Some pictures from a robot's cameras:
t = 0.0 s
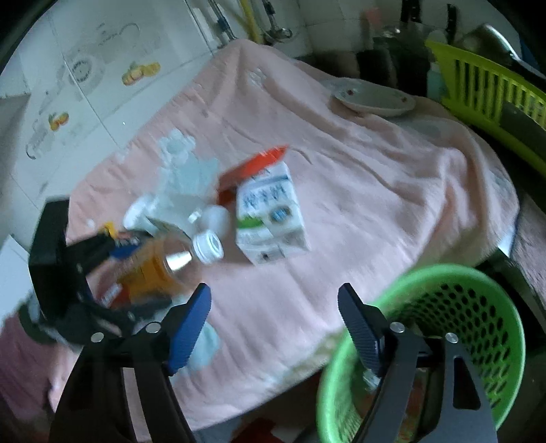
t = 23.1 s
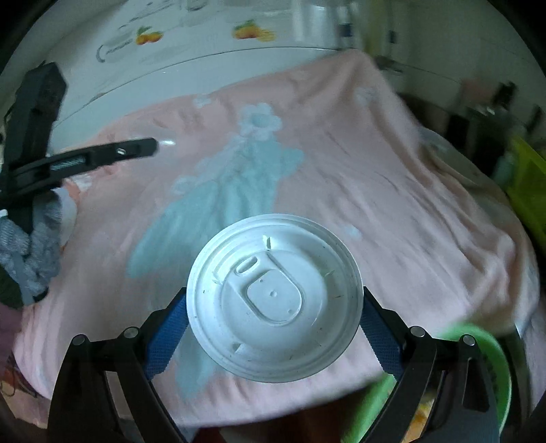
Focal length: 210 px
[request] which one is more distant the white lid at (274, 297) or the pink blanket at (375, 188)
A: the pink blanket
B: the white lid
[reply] A
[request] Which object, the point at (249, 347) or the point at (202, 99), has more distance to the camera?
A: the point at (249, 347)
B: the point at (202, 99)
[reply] B
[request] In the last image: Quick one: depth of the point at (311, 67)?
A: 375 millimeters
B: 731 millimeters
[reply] A
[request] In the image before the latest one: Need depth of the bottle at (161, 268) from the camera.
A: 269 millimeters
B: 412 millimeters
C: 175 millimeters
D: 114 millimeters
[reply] C
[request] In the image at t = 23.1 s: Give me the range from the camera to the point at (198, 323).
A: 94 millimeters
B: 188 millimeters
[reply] A
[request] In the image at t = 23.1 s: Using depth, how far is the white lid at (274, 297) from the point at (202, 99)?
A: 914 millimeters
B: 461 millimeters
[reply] B
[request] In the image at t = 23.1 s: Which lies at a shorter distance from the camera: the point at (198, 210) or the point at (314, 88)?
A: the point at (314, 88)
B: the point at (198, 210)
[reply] B
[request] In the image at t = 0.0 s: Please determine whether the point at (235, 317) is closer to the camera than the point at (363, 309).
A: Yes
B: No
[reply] B
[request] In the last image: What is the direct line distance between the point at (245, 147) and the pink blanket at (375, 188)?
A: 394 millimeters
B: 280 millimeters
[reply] B
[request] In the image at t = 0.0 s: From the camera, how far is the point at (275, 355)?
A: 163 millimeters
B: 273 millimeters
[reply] A
